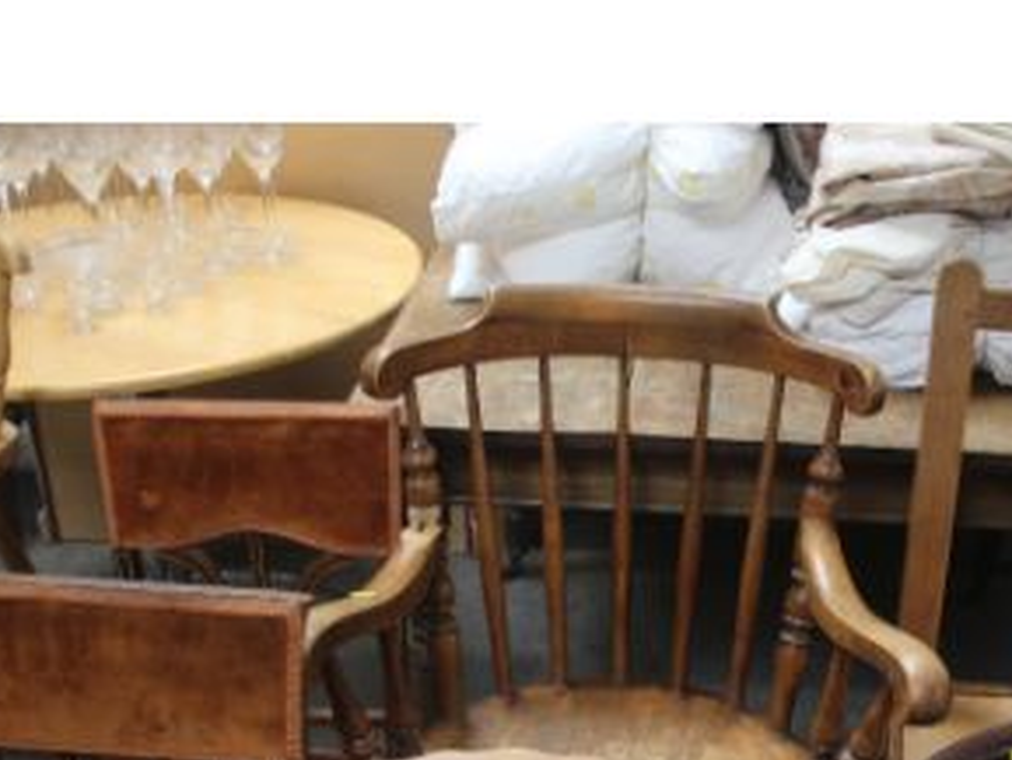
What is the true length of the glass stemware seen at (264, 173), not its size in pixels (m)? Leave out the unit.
0.19
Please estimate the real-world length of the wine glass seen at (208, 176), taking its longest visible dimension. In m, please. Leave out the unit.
0.19
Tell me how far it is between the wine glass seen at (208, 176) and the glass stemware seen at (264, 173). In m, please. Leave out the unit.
0.11
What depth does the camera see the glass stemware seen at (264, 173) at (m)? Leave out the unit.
3.07
